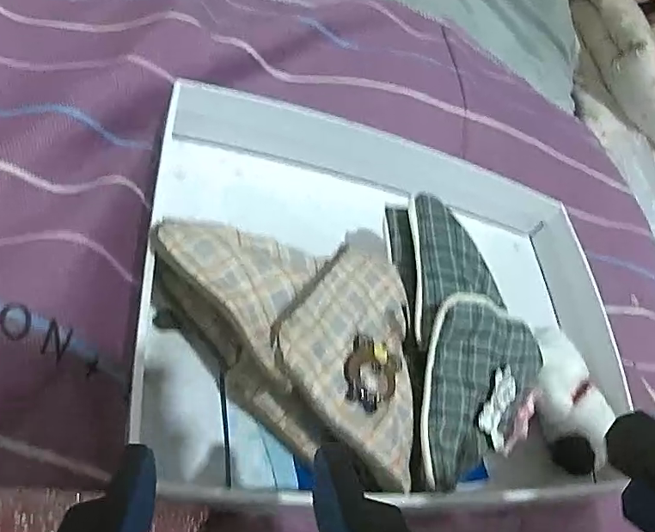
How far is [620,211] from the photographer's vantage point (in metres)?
0.41

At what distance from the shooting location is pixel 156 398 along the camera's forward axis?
0.19 meters

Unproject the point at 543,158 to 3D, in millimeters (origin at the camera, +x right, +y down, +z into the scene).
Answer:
(170, -85, 383)

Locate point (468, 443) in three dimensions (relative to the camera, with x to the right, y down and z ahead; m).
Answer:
(0.058, 0.069, 0.197)

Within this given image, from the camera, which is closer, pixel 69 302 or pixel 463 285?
pixel 69 302

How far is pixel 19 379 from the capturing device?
0.466ft

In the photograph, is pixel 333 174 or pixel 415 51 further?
pixel 415 51

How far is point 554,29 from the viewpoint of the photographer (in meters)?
0.71

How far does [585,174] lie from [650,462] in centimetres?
33.8

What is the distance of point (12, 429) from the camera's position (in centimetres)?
13.7

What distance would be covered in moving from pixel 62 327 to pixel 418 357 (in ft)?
0.43

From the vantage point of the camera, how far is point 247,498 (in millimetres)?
148

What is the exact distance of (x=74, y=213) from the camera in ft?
0.64

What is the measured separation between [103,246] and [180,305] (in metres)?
0.04

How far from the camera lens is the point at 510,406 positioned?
0.22 metres

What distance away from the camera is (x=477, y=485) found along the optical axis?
0.22 m

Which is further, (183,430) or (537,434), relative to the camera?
(537,434)

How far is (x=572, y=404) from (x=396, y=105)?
209 mm

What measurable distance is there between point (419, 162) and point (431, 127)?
0.05 metres

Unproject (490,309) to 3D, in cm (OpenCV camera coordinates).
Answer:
(6.9, 1.7, 21.5)

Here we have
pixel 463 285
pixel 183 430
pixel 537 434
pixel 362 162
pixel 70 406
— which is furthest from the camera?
pixel 362 162

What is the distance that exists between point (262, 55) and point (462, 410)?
0.23 m

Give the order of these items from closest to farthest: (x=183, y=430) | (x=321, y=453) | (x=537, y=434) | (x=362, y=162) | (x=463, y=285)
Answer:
(x=321, y=453)
(x=183, y=430)
(x=463, y=285)
(x=537, y=434)
(x=362, y=162)
